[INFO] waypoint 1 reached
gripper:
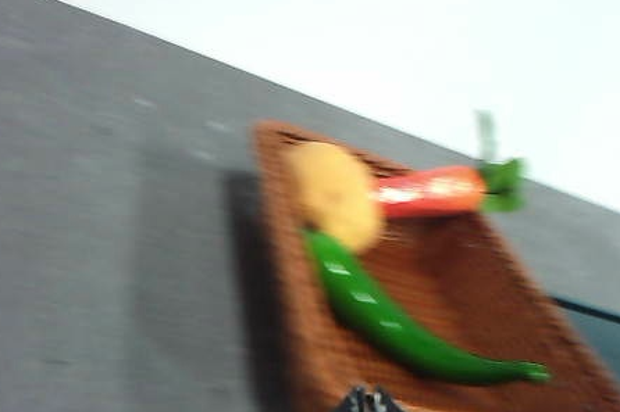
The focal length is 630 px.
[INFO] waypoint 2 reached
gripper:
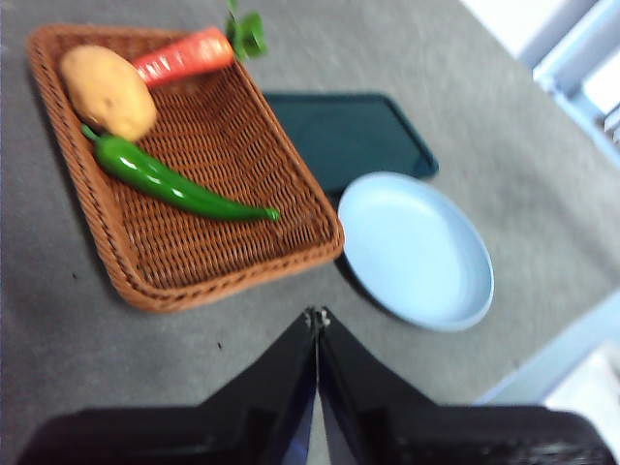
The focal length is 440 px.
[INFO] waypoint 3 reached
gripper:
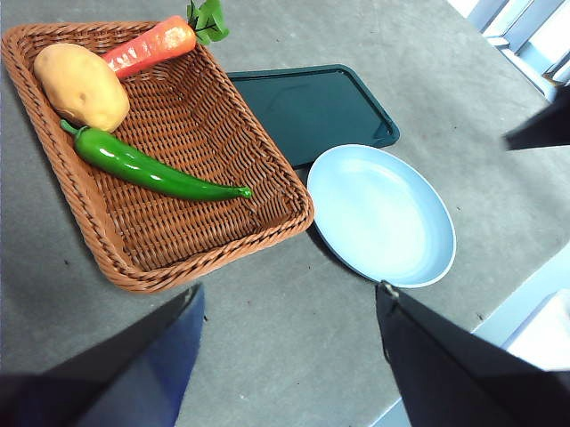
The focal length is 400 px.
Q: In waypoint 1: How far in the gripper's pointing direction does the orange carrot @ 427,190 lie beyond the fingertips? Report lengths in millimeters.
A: 342mm ahead.
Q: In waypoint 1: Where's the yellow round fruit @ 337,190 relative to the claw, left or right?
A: The answer is left.
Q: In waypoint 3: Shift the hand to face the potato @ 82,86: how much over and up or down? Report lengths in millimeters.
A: It needs 181mm to the left and 52mm up.
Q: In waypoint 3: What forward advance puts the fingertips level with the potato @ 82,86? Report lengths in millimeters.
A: It's 253mm.
